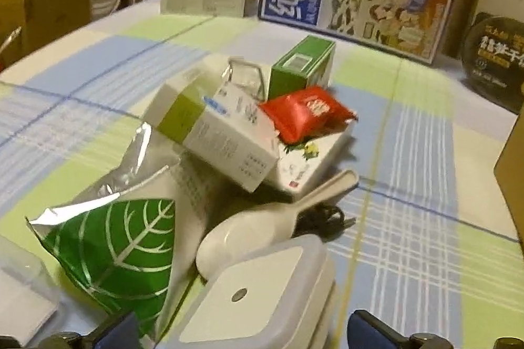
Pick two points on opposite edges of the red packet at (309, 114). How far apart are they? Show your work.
Actual size ≈ 3.6 cm
Edges: (301, 90), (317, 137)
Apparent size = √((317 - 301)² + (137 - 90)²) = 50 px
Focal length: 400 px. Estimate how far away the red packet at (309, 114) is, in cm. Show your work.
Depth = focal length · actual size / apparent size = 400 · 3.6 / 50 = 28.8 cm
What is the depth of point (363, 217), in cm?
25.6
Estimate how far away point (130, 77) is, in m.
0.370
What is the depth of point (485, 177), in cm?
31.1
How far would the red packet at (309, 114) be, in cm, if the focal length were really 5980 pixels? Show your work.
Depth = focal length · actual size / apparent size = 5980 · 3.6 / 50 = 430.6 cm
